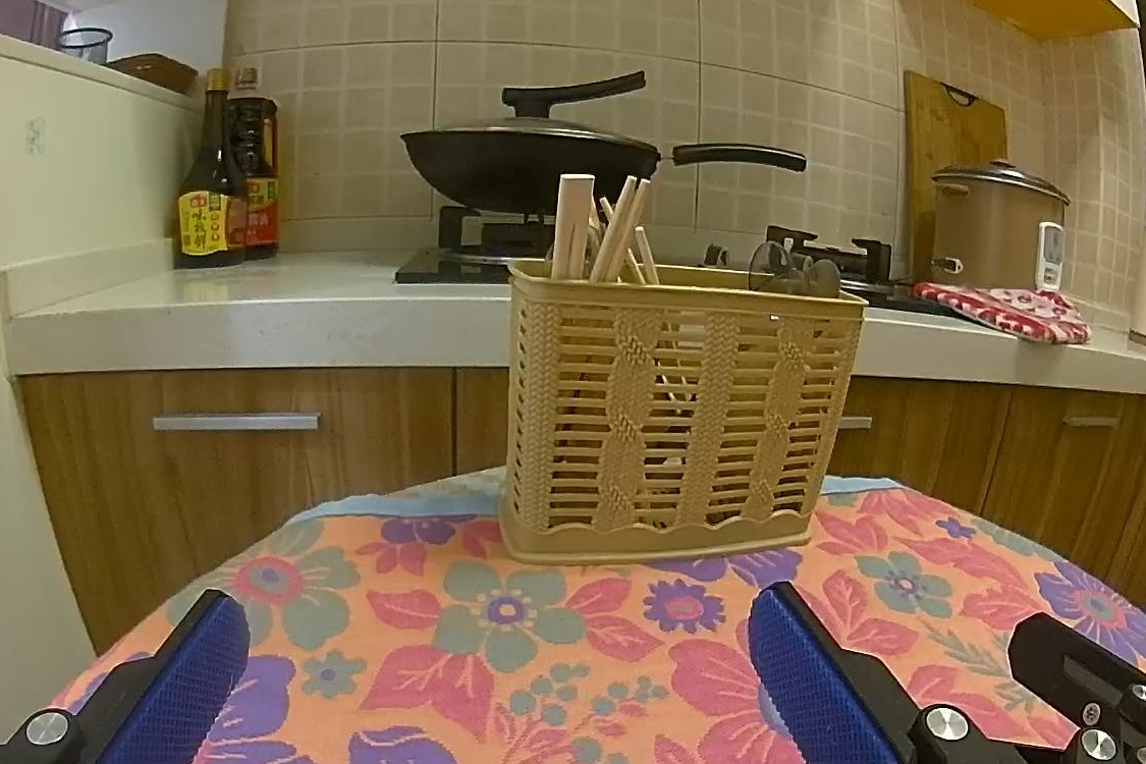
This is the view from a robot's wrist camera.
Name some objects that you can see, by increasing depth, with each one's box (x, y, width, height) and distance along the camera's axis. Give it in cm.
beige plastic basket: [500, 262, 366, 301], 29.4 cm
black frying pan: [403, 71, 404, 145], 61.6 cm
black gas stove: [396, 206, 551, 109], 70.0 cm
soy sauce bottle: [176, 68, 73, 200], 70.4 cm
brown cooking pot: [928, 161, 142, 128], 74.4 cm
soy sauce bottle: [227, 67, 53, 193], 78.3 cm
wooden cutting board: [905, 71, 102, 209], 93.5 cm

